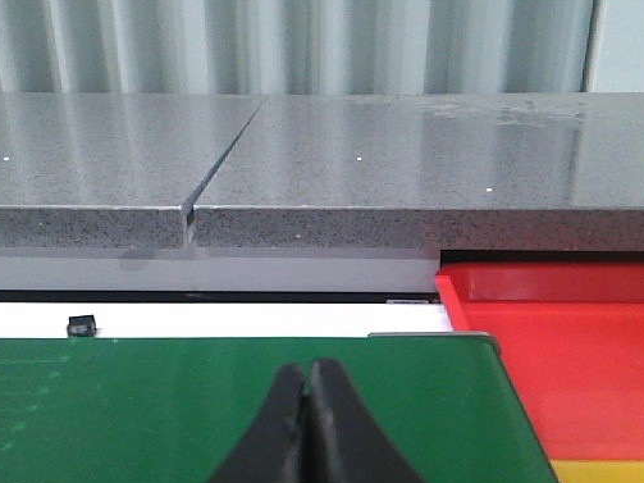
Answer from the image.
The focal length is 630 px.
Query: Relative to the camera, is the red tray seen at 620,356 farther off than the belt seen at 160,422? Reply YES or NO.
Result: YES.
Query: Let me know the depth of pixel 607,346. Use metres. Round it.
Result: Close to 0.50 metres.
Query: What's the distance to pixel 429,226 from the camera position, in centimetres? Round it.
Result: About 54 centimetres from the camera.
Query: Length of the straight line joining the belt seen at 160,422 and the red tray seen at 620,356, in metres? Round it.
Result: I'd say 0.35 metres.
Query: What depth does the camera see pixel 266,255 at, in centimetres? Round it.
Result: Around 57 centimetres.
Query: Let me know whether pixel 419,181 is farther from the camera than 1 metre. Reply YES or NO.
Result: NO.
